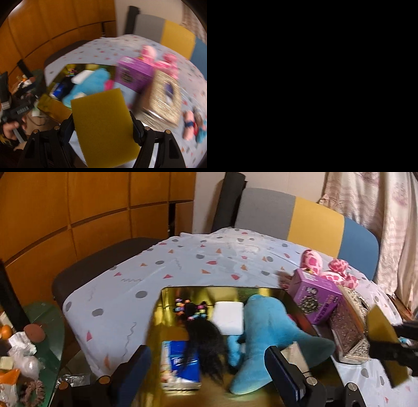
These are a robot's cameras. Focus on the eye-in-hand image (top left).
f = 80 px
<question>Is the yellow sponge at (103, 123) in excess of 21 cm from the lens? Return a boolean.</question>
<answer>False</answer>
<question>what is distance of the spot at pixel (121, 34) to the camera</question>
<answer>116.6 cm</answer>
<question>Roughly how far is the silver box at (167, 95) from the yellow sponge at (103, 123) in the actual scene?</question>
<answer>17.9 cm</answer>
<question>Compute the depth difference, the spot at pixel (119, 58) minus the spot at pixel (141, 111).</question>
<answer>23.8 cm</answer>
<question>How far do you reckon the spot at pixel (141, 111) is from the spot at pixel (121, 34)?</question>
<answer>148.3 cm</answer>
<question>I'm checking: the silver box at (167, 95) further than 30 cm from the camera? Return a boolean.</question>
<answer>False</answer>
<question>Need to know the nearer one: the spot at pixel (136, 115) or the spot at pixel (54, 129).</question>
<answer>The spot at pixel (54, 129)</answer>
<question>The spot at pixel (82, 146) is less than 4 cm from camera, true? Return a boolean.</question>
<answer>False</answer>
